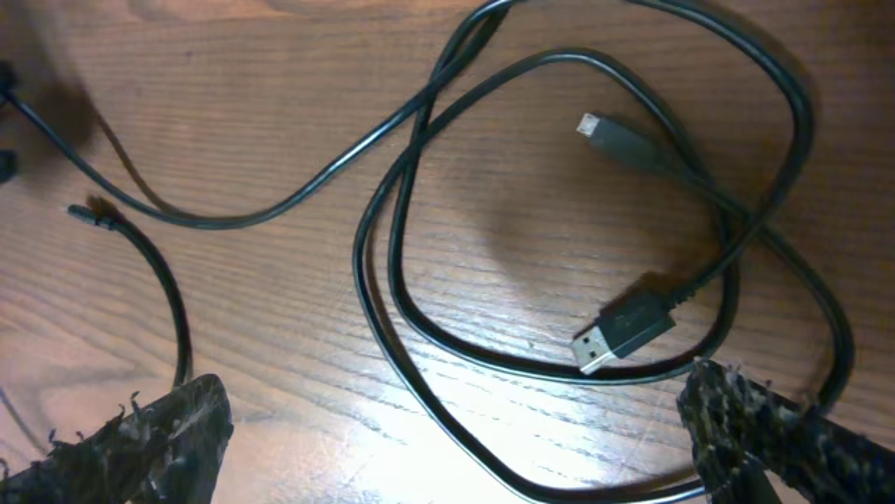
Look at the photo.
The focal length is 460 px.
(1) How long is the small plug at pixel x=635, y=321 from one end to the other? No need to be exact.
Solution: It measures roughly 0.03 m.
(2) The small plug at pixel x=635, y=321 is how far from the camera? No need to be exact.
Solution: Estimated at 0.14 m.
